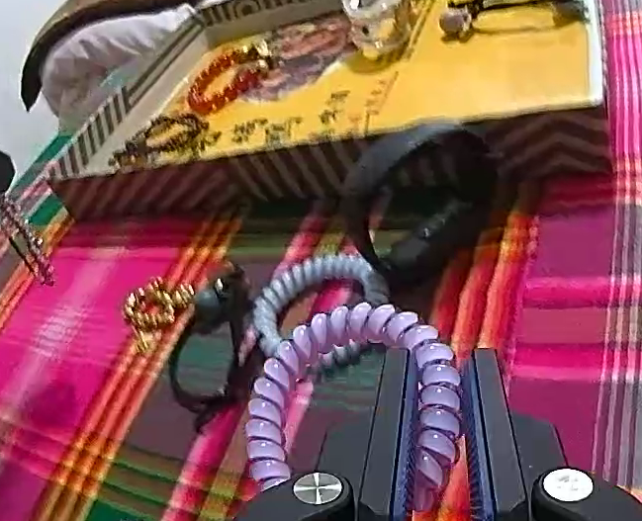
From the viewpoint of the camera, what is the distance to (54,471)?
0.769 ft

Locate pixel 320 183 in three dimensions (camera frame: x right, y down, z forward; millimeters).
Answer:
(-1, -36, 282)

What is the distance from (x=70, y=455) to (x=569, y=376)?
20.1 cm

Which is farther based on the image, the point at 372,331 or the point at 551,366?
the point at 551,366

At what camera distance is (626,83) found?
26.2 cm

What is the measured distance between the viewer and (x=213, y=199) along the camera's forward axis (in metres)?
0.32

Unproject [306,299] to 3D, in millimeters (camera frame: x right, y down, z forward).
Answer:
(-6, 16, 248)

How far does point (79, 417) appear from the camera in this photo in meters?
0.25

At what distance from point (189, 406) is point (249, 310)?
49mm

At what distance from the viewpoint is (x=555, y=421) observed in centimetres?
16.8

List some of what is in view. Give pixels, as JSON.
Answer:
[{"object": "lilac coil tie", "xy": [336, 336]}]

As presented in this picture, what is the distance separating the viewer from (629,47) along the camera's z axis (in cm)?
28.3

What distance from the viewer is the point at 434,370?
12.3cm

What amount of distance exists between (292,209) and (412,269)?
0.09 m

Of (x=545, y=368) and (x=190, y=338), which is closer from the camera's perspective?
(x=545, y=368)

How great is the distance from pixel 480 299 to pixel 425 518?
0.08 m

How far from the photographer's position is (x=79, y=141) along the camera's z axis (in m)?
0.38
